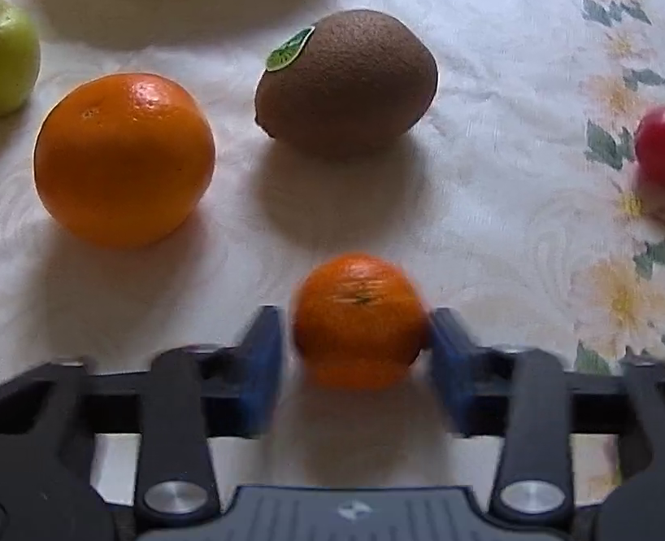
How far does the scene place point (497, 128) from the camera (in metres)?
0.206

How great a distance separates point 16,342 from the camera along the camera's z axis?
16.2 cm

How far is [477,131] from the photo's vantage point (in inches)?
8.10

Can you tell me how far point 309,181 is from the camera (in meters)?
0.195

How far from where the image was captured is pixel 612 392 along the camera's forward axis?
0.284ft

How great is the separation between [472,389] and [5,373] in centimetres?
13.2

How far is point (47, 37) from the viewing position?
24.8 cm

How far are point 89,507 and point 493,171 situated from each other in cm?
17.0

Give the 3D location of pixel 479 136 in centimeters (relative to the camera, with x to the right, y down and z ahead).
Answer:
(5.1, -4.6, 20.4)

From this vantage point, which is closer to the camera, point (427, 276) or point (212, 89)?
point (427, 276)

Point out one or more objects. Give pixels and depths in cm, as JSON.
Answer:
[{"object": "small mandarin", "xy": [360, 319], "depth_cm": 12.9}, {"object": "kiwi", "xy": [348, 83], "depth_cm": 17.5}]

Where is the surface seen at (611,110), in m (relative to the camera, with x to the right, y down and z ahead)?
(0.108, -0.059, 0.211)

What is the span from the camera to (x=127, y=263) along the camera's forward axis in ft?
0.585

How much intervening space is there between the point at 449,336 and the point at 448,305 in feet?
0.166

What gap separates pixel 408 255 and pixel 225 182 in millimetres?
65

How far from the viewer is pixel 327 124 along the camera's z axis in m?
0.180

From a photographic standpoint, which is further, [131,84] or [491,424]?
[131,84]

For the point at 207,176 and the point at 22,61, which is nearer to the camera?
the point at 207,176
